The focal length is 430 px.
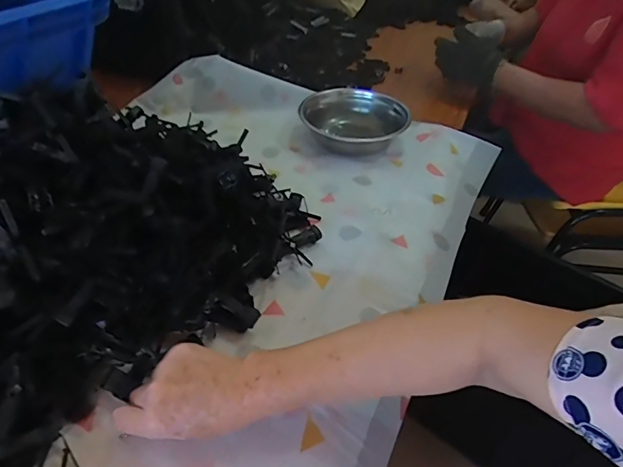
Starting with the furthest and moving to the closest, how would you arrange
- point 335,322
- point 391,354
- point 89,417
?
point 335,322, point 89,417, point 391,354

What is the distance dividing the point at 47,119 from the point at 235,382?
0.345m

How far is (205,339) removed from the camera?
483 mm

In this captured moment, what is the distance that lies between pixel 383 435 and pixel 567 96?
0.738 metres

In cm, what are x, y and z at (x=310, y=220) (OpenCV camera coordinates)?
(-0.2, -1.9, 63.7)

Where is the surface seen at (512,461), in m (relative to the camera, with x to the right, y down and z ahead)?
(0.414, 0.470, 0.880)

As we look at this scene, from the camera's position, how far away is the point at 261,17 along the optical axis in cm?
102.2

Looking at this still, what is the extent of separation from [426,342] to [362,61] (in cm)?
93.8

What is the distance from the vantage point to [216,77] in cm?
83.8

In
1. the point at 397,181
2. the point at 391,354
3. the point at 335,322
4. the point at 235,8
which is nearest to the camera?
the point at 391,354

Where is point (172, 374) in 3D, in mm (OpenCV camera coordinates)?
(-122, 124, 376)

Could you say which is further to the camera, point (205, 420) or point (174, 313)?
point (174, 313)

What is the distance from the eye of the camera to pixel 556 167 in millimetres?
987

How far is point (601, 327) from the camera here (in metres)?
0.285

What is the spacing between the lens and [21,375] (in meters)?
0.388

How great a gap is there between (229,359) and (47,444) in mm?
174

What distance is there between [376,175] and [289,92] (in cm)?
27.9

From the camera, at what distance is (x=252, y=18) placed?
1.007 m

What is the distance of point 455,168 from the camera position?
2.553 feet

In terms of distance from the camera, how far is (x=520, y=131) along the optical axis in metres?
0.952

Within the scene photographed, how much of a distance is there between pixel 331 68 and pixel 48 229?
756 millimetres

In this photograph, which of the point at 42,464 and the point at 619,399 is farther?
the point at 42,464

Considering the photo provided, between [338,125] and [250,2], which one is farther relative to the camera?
[250,2]
